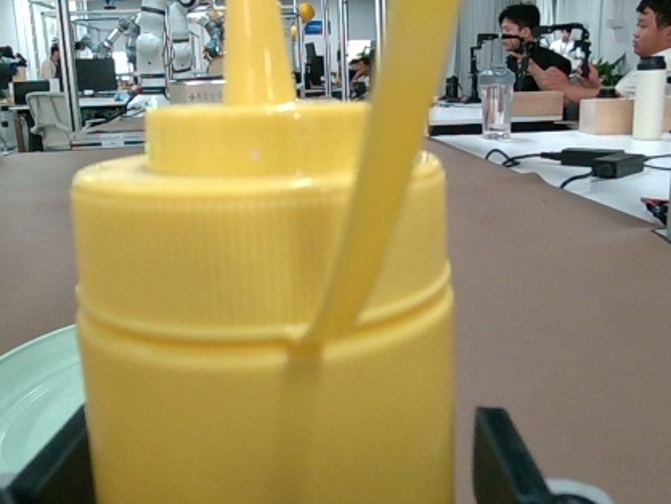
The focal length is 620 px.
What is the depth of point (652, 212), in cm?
74.1
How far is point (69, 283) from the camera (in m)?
0.57
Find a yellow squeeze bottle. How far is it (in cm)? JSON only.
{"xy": [265, 448], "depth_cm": 9.5}
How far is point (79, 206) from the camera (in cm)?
9.9
